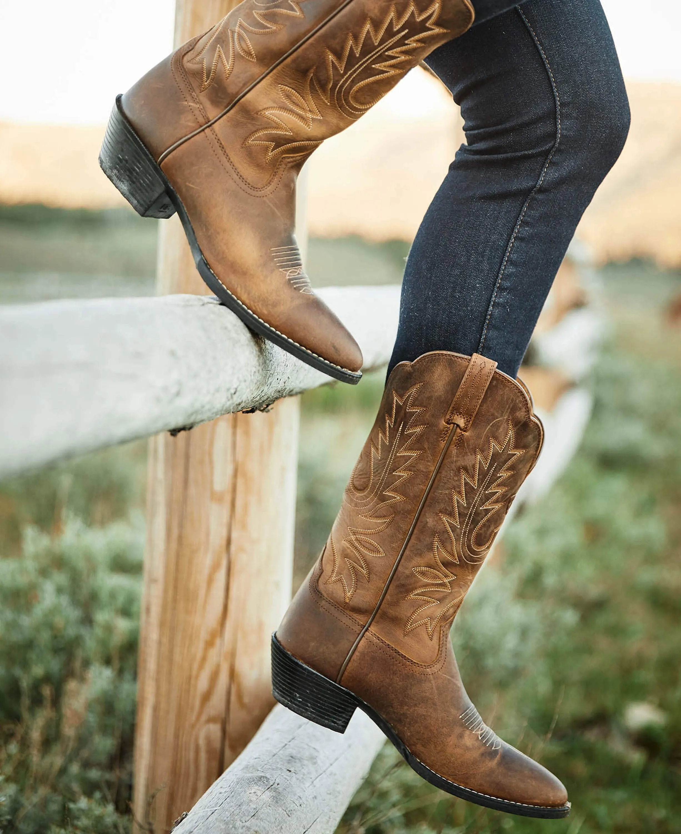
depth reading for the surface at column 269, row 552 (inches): 40.1
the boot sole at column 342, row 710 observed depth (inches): 34.0
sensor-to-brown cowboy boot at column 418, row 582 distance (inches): 32.9
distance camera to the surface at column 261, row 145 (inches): 30.4
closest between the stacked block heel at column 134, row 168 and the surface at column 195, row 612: stacked block heel at column 134, row 168
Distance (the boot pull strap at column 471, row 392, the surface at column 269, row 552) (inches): 12.7
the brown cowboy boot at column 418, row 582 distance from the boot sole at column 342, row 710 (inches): 5.2
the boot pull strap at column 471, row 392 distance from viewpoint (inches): 31.3
